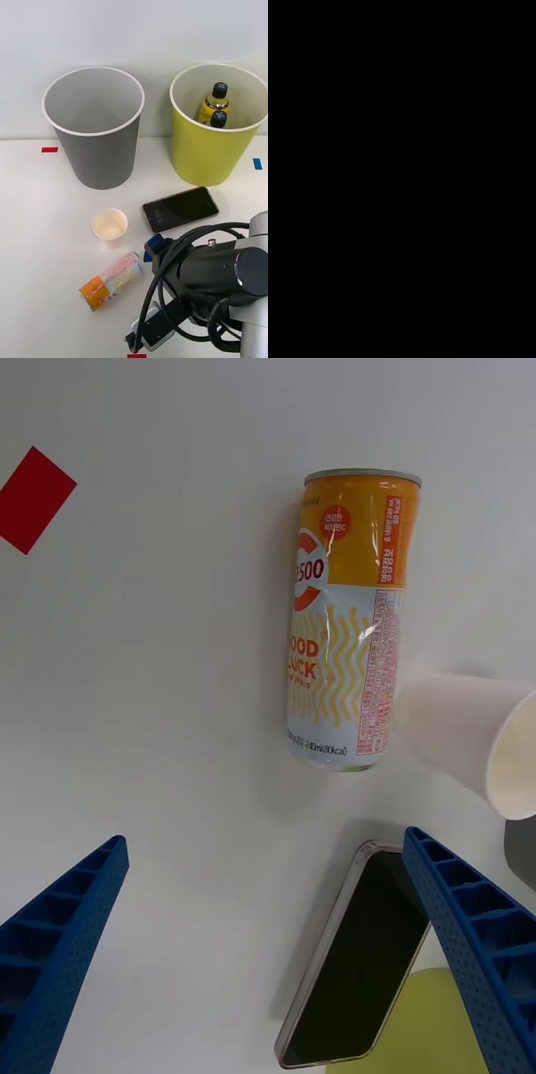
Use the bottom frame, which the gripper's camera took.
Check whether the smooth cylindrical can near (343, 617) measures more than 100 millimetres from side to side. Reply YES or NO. NO.
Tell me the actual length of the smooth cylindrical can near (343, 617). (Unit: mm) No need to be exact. 126
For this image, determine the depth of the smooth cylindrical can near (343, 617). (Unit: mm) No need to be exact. 192
